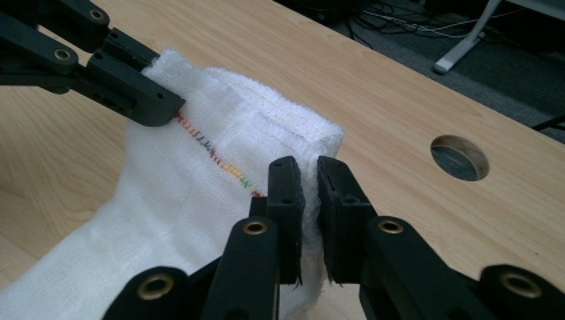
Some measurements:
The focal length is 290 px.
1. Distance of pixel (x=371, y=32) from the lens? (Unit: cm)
About 157.6cm.
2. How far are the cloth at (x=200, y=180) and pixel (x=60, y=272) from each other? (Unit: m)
About 0.109m.
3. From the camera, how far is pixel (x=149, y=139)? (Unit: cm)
About 15.3cm.
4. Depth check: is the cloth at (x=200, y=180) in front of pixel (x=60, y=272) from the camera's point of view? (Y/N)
Y.
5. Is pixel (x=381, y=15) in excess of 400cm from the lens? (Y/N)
N.
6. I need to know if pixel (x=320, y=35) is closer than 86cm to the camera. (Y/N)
Y.
